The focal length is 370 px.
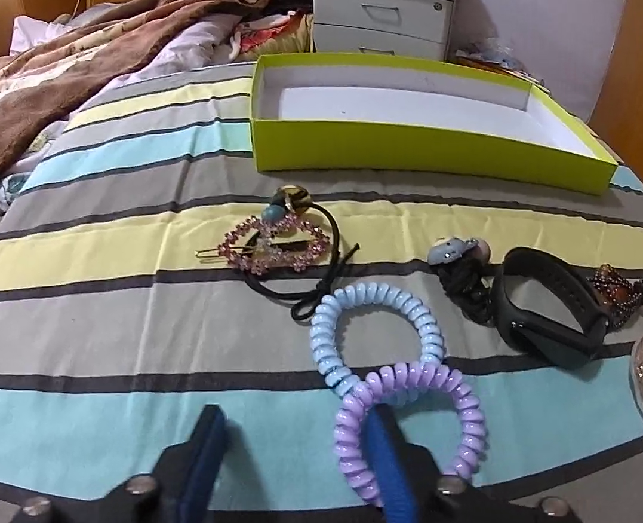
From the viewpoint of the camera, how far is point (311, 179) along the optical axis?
0.692ft

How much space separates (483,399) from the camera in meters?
0.125

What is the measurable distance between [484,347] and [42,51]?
5.145 ft

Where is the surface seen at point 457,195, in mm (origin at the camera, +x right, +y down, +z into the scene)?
(82, -42, 210)

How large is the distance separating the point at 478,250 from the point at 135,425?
16.2cm

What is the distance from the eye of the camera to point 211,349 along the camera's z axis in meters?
0.135

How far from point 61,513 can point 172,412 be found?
0.063 metres

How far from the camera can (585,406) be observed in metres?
0.123

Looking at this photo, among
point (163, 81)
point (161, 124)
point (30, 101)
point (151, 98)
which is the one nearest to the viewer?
point (161, 124)

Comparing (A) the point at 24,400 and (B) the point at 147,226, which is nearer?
(A) the point at 24,400

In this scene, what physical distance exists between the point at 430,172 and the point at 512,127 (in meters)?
0.143

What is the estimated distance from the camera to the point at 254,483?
10.2 cm

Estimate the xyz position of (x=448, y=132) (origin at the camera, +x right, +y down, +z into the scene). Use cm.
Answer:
(7.4, -7.7, 19.9)

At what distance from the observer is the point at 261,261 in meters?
0.161

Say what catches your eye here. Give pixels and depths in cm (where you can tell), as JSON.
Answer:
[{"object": "blue coil tie", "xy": [420, 315]}, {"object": "black wristband", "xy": [551, 315]}, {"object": "purple coil hair tie", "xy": [470, 422]}, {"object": "lime-green box", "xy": [420, 153], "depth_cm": 21.1}, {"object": "brown blanket", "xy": [61, 88], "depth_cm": 49.7}, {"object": "black elastic", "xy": [276, 249], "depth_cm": 16.4}]

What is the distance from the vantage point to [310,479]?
0.342 feet

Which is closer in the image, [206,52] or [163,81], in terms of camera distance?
[163,81]

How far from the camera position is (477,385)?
0.129 m
